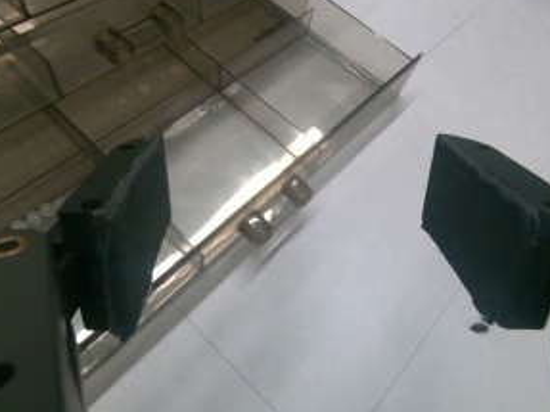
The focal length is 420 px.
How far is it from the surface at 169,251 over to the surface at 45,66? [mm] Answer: 81 mm
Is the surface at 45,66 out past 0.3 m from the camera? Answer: No
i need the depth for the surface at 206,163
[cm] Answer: 19.5 cm
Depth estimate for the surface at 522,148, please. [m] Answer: 0.227 m
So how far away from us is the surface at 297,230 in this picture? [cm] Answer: 18.3 cm
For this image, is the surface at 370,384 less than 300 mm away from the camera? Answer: Yes
